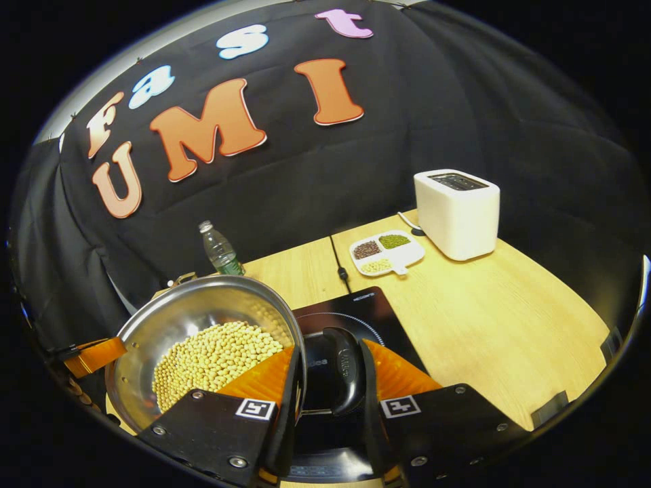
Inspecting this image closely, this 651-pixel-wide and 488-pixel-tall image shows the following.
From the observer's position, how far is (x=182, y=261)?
0.73 meters

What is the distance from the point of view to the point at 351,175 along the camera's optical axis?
675mm

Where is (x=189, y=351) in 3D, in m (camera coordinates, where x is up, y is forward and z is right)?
(-0.155, 0.205, -0.175)

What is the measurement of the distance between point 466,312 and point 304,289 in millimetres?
346

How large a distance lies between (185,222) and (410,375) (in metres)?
0.81

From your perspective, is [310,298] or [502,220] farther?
[502,220]

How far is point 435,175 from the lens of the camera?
1.411 ft

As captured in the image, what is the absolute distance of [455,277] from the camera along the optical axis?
35.6 centimetres

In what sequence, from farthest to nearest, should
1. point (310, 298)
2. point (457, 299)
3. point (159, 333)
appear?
1. point (310, 298)
2. point (457, 299)
3. point (159, 333)

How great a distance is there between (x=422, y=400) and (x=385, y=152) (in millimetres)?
742

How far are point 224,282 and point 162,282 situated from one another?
32.23 inches

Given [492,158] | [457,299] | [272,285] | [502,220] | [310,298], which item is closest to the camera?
[457,299]

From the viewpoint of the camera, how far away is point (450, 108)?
56.5 centimetres

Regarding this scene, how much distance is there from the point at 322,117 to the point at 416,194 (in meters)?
0.39

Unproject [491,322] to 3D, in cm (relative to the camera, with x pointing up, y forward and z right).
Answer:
(-13.4, 23.7, 25.3)

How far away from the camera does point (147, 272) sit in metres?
0.72

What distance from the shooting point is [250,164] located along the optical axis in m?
0.61

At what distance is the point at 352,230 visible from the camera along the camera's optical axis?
67.8cm

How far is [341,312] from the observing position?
12.85 inches

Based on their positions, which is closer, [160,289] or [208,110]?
[208,110]

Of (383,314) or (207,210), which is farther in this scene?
(207,210)

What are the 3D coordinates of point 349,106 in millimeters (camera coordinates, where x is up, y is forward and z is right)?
(501, 560, 76)

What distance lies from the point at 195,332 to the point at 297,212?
0.55 metres
